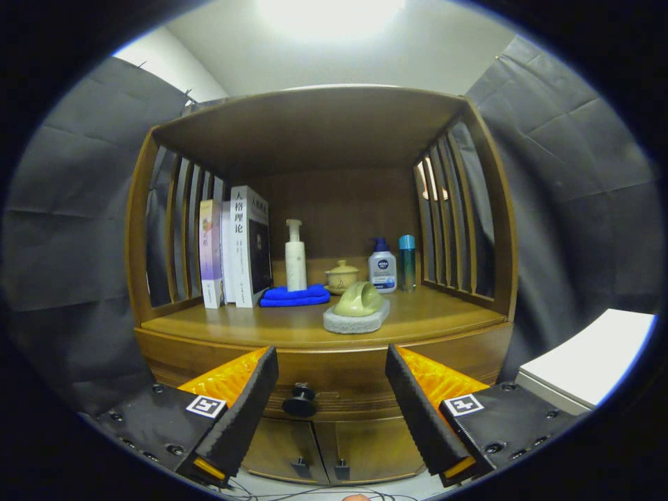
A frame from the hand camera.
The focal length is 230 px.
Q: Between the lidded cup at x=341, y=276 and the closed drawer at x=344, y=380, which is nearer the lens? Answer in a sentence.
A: Between the lidded cup at x=341, y=276 and the closed drawer at x=344, y=380, the nearer to the camera turns out to be the closed drawer.
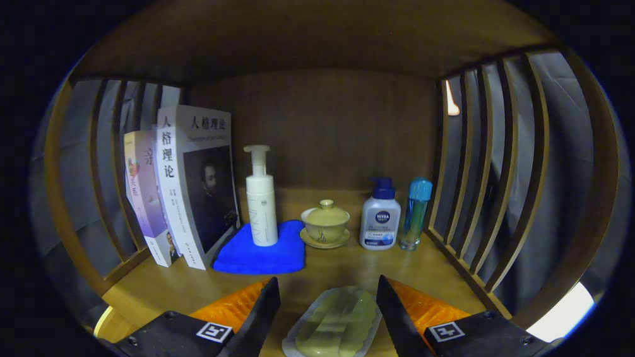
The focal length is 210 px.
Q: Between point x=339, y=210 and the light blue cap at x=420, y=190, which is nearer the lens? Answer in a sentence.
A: Between point x=339, y=210 and the light blue cap at x=420, y=190, the nearer to the camera turns out to be the light blue cap at x=420, y=190.
